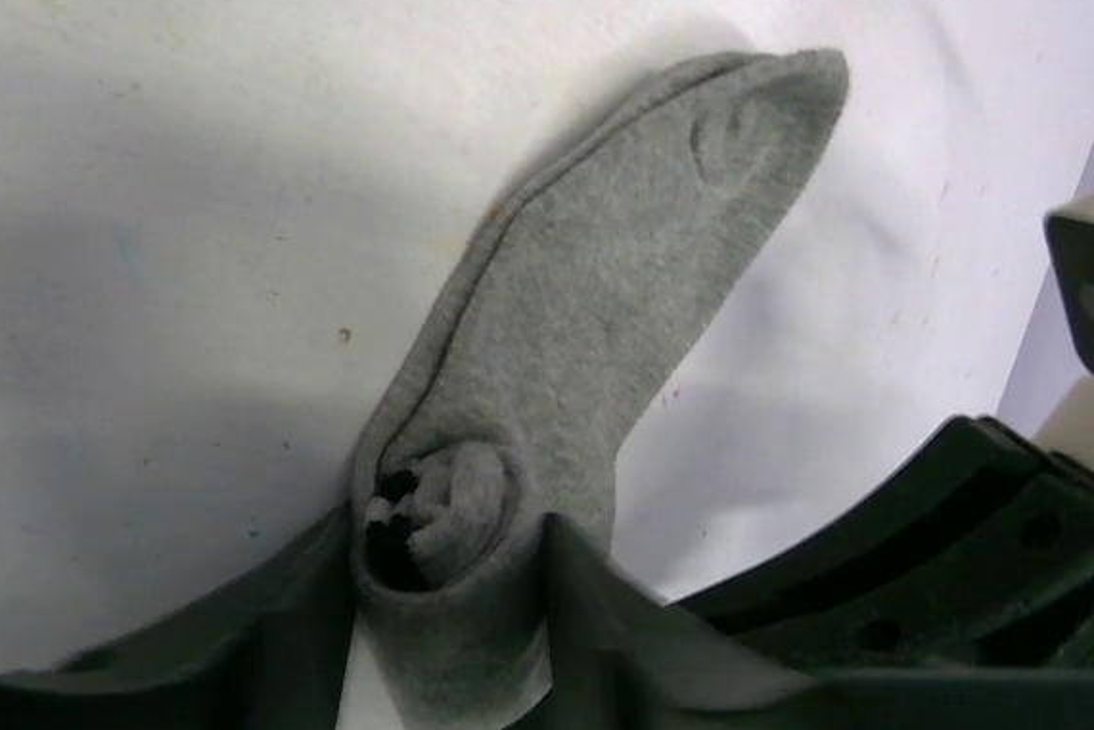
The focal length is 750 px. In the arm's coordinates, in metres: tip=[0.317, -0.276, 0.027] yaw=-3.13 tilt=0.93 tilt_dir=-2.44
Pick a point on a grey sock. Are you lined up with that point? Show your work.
Grey sock: at (581, 296)
Going straight down, the gripper lands at: (448, 525)
Offset right in the picture ≈ 0.048 m
Offset up in the picture ≈ 0.039 m
Picture right, in the arm's axes = (cos(yaw), sin(yaw)) = (cos(-3.13), sin(-3.13)) = (-1.000, -0.012)
Picture up, in the arm's axes = (-sin(yaw), cos(yaw)) = (0.012, -1.000)
Move = offset right × picture right + offset up × picture up = 0.048 × (-1.000, -0.012) + 0.039 × (0.012, -1.000) = (-0.048, -0.040) m
New position = tip + move = (0.317, -0.276) + (-0.048, -0.040) = (0.269, -0.316) m
Length of the move = √((-0.048)² + (-0.040)²) = 0.062 m
Lined up (within 0.02 m)? 0.062 ≥ 0.02, so no
